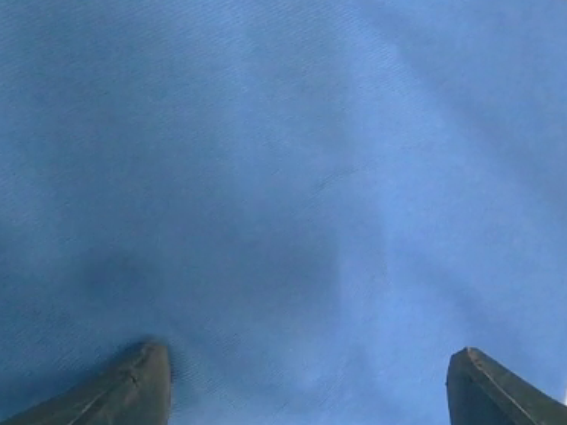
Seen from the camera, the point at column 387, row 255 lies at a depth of 7.2 inches.
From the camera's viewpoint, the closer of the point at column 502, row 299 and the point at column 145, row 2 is the point at column 145, row 2.
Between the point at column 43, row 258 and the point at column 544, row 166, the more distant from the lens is the point at column 544, row 166.
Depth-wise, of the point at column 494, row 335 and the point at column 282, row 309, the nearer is the point at column 282, row 309.
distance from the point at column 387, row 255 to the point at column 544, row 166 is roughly 2.7 inches
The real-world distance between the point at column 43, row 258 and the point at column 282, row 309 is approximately 2.3 inches.
